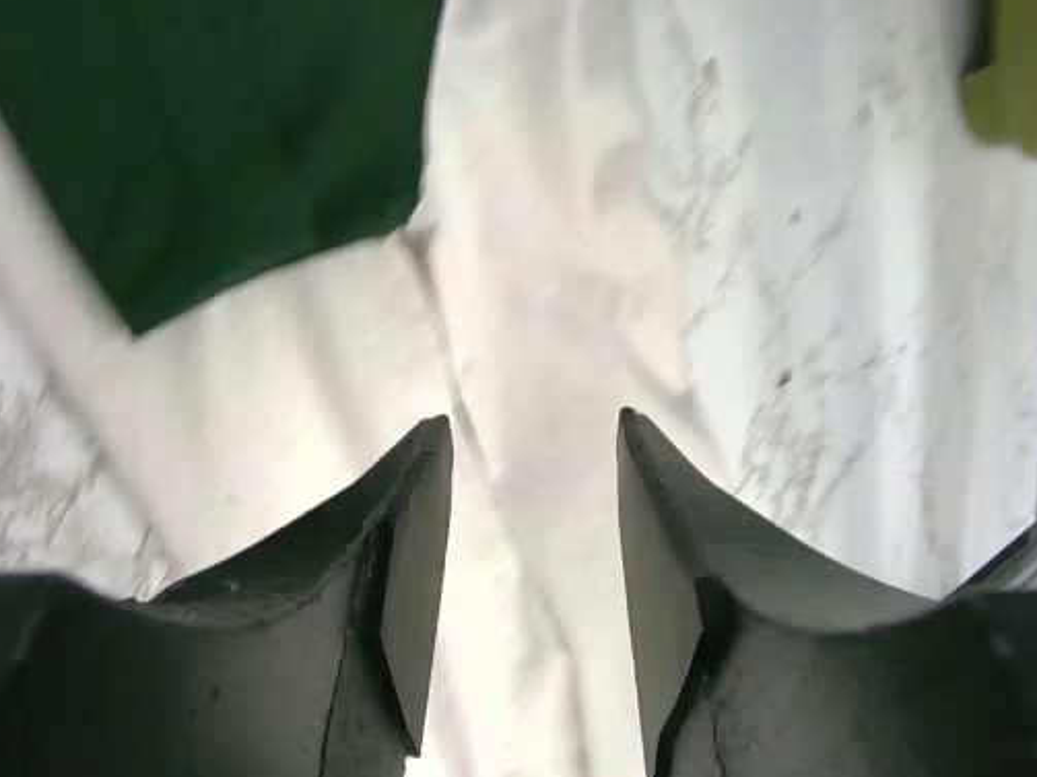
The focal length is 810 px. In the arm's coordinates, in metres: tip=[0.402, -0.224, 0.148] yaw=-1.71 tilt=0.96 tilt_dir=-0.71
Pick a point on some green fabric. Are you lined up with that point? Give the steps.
Green fabric: pixel (194, 19)
Spot straight below the gripper: (277, 351)
Error right in the image ~ -0.024 m
Error up in the image ~ 0.096 m
Image right, in the arm's axes = (cos(yaw), sin(yaw)) = (cos(-1.71), sin(-1.71)) = (-0.139, -0.990)
Image up, in the arm's axes = (-sin(yaw), cos(yaw)) = (0.990, -0.139)
Move = error right * image right + error up * image up = -0.024 * (-0.139, -0.990) + 0.096 * (0.990, -0.139) = (0.098, 0.010) m
Target = tip + move = (0.402, -0.224) + (0.098, 0.010) = (0.500, -0.214) m
Length of the move = sqrt(0.098**2 + 0.010**2) = 0.099 m
Lined up (within 0.02 m)? 0.099 >= 0.02, so no
